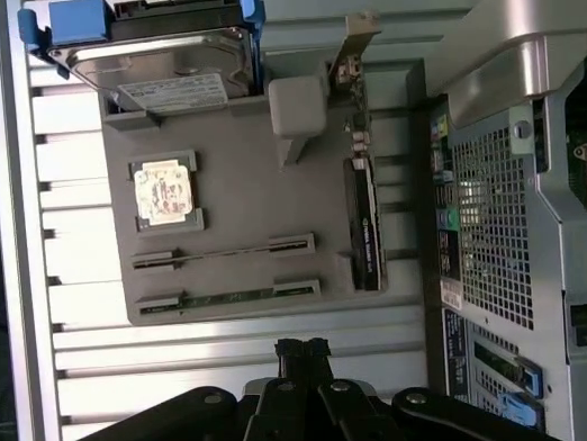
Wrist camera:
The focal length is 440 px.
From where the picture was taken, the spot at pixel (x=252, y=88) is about 317 millimetres away.
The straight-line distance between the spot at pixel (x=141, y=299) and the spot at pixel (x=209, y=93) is 172 millimetres.
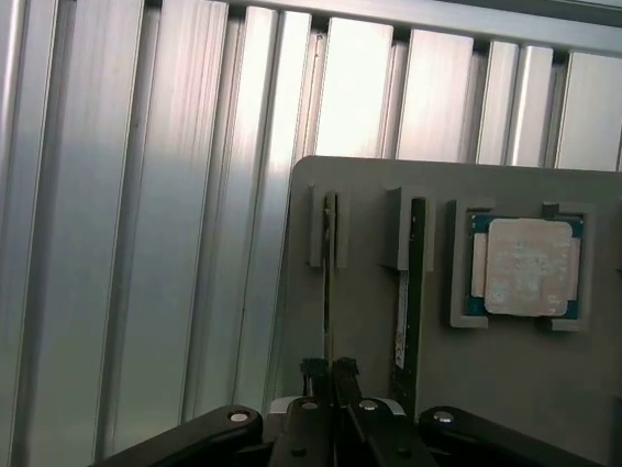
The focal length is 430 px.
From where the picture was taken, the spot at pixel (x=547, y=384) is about 208 millimetres away.
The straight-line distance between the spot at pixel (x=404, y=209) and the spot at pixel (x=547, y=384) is 114 millimetres.
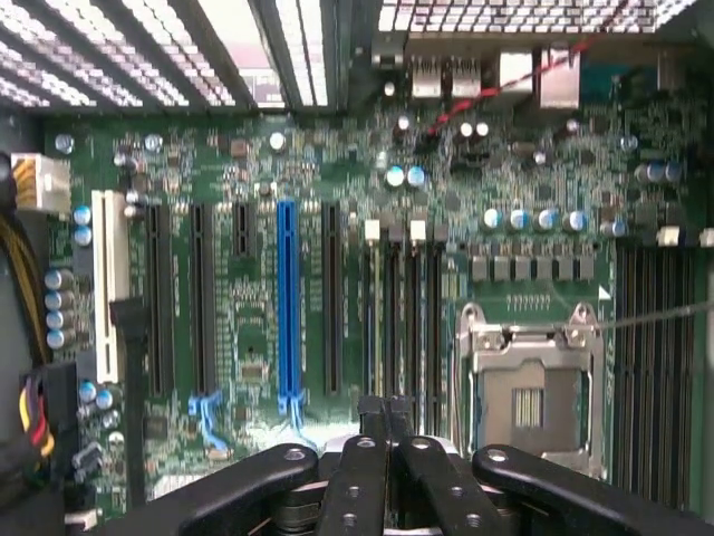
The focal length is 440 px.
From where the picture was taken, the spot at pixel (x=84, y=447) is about 211 millimetres away.
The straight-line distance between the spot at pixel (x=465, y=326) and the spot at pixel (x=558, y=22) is 133 millimetres.
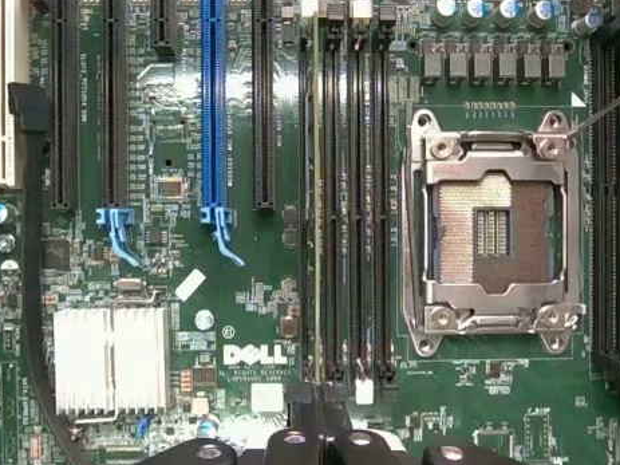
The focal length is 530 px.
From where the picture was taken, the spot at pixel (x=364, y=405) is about 223 millimetres away.
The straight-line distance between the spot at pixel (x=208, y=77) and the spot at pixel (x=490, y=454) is 171 millimetres.
